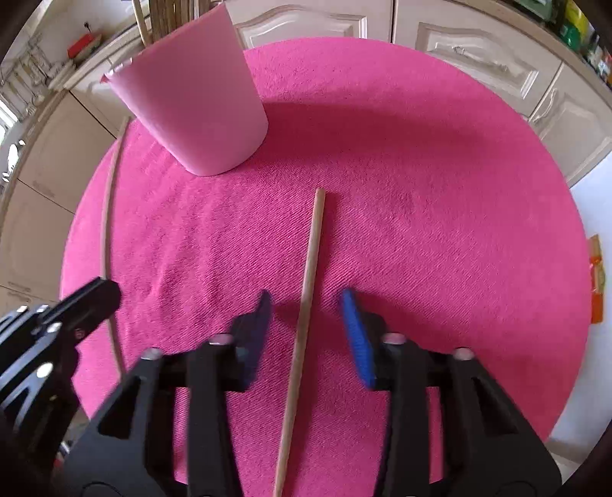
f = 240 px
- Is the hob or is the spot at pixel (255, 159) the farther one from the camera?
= No hob visible
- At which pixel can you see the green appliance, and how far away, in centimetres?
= Green appliance not visible
